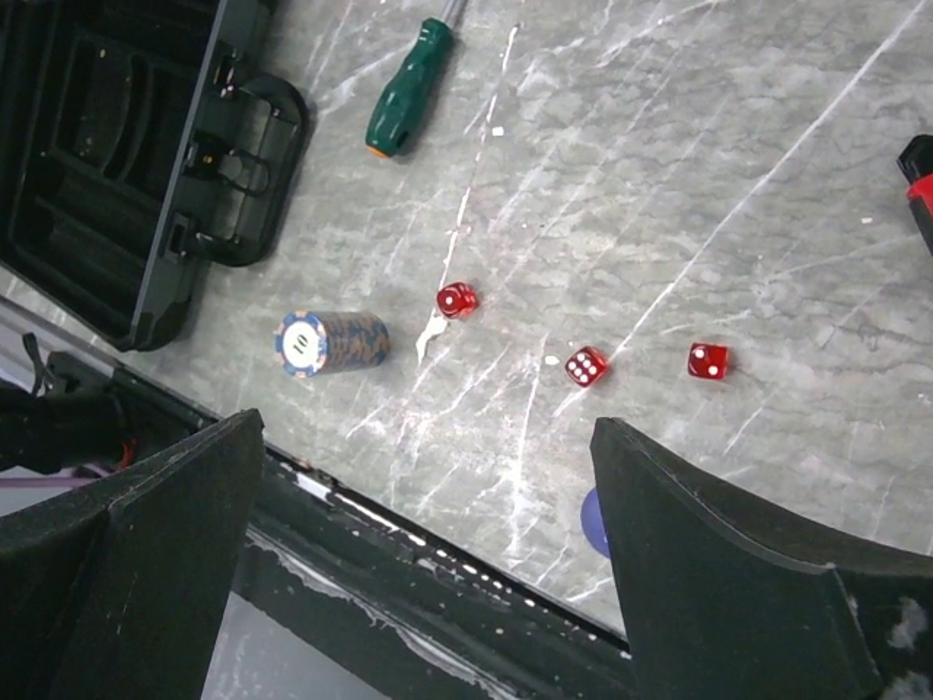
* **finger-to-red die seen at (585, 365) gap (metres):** 0.216
